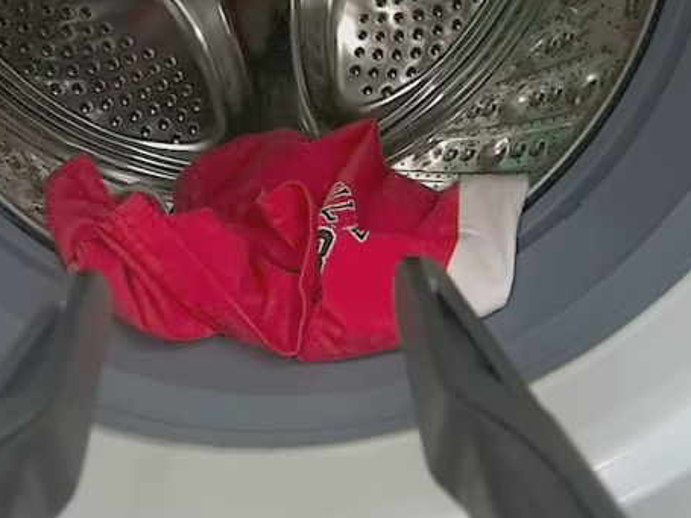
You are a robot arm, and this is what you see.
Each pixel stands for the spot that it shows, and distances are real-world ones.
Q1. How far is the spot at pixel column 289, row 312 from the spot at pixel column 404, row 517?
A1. 102 millimetres

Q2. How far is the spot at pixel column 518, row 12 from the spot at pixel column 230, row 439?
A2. 387 millimetres

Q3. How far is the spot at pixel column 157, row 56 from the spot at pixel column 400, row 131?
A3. 192 millimetres

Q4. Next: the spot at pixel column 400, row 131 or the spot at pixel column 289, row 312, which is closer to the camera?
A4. the spot at pixel column 289, row 312

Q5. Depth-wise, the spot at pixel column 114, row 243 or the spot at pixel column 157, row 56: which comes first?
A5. the spot at pixel column 114, row 243

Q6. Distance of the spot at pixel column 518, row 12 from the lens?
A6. 534 millimetres

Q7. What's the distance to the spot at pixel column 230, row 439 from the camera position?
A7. 287 millimetres

